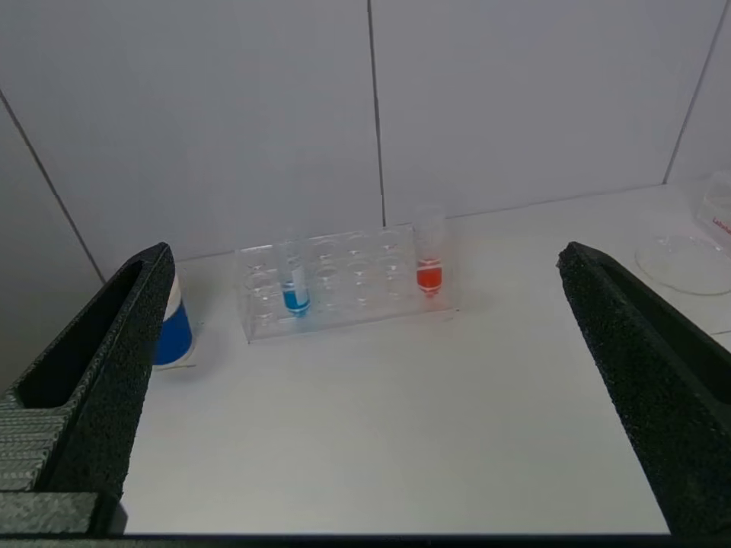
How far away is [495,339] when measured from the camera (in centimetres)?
51.6

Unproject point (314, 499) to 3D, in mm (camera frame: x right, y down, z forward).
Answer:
(-43, 187, 405)

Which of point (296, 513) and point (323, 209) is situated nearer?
point (296, 513)

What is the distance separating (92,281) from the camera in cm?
69.5

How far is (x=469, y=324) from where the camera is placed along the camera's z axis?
535mm

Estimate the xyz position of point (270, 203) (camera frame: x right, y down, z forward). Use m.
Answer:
(-0.127, -0.094, 0.646)

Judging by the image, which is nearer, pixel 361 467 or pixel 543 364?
pixel 361 467

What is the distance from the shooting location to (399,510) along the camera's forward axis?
1.293 feet

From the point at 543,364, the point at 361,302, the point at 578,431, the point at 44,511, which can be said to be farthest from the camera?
the point at 361,302

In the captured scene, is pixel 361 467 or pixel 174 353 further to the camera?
pixel 174 353

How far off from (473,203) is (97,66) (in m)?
0.494

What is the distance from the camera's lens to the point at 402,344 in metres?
0.522

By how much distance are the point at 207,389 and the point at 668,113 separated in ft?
2.139

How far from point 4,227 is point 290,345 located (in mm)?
429

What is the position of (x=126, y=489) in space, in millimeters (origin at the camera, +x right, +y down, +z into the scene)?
(-213, 192, 422)

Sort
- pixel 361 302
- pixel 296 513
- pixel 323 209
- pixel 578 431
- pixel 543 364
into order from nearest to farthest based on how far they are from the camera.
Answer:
pixel 296 513, pixel 578 431, pixel 543 364, pixel 361 302, pixel 323 209

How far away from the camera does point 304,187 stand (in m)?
0.638

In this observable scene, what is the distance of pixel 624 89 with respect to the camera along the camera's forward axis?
0.614m

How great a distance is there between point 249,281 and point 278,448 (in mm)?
207

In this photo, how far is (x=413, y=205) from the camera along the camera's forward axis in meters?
0.684

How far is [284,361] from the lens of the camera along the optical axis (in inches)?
20.36

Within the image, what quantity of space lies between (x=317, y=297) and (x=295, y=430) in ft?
0.541

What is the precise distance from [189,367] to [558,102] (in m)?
0.535
